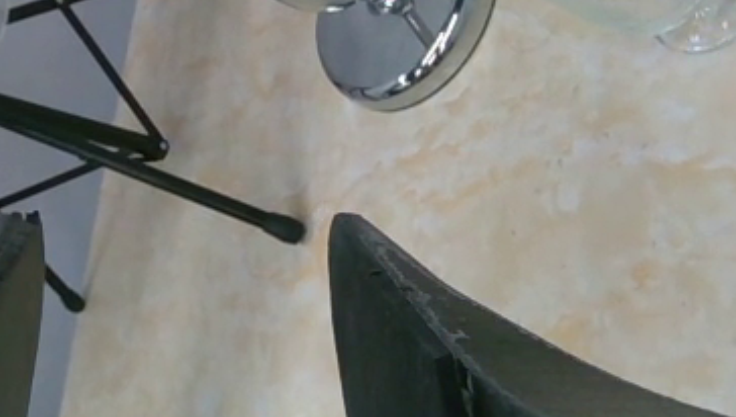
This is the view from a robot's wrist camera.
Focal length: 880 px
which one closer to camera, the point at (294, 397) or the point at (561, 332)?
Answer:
point at (561, 332)
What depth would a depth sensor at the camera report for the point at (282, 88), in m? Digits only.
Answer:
0.675
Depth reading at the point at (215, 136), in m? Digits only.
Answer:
0.734
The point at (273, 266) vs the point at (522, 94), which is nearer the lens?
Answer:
point at (522, 94)
